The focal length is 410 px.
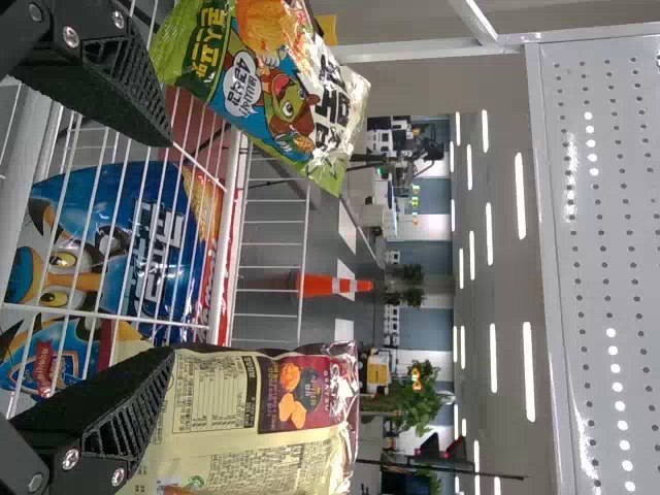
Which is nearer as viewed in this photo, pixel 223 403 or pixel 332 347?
pixel 223 403

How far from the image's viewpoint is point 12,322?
1.232 feet

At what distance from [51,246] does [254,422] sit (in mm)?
242

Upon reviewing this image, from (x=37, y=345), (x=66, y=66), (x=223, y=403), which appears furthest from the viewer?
(x=37, y=345)

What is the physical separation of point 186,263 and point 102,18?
1.125 feet

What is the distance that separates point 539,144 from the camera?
1.390ft

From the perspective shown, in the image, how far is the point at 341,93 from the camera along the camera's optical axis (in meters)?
0.46

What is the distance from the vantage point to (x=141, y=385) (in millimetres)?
123

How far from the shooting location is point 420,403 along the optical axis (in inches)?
234.22

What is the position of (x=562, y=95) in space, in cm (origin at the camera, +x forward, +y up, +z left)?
(42.9, 16.0, -24.3)

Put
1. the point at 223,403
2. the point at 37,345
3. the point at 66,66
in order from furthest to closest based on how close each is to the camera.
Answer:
the point at 37,345 → the point at 223,403 → the point at 66,66

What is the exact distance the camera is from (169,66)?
0.34 m

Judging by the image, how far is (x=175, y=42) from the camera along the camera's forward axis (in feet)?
1.12

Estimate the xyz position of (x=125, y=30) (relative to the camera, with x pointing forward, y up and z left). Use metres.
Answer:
(0.118, 0.063, 0.061)

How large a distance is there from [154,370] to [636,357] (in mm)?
406

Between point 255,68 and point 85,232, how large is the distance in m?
0.23

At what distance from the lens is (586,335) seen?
0.37 metres

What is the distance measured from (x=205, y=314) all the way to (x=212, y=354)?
0.422ft

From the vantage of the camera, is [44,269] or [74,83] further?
[44,269]

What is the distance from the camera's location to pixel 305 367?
0.37 m

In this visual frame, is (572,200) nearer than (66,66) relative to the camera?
No

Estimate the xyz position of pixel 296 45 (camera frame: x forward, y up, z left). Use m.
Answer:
(0.405, 0.200, 0.038)

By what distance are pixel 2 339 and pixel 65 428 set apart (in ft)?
1.21
